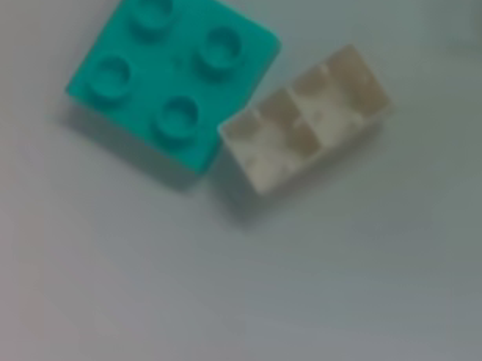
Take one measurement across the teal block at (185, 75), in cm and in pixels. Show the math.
True size: about 3.1 cm
Edges: (105, 26), (240, 109)
Size in the image = sqrt((240 - 105)^2 + (109 - 26)^2) = 158 px
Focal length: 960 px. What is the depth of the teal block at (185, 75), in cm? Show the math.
Distance from the camera = focal length * true size / size in the image = 960 * 3.1 / 158 = 18.8 cm
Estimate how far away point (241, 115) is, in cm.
18.2
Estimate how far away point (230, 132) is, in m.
0.182
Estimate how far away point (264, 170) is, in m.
0.182
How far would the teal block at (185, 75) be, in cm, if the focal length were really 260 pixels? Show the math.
Distance from the camera = focal length * true size / size in the image = 260 * 3.1 / 158 = 5.1 cm
